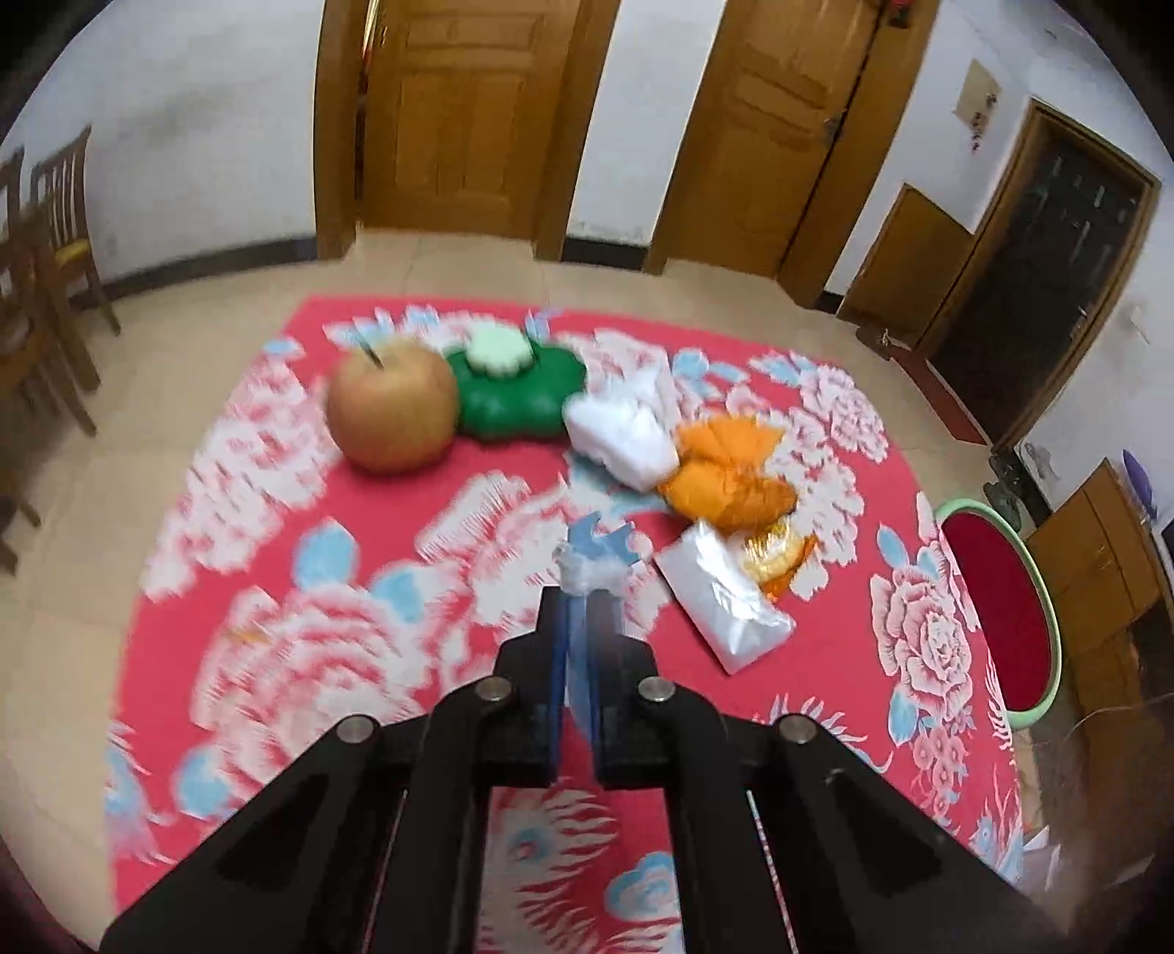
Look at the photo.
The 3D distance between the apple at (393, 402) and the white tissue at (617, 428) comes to 4.3 in.
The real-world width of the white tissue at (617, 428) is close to 1.9 in.
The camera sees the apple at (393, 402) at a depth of 7.5 in.
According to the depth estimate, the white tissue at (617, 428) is 8.9 in from the camera.
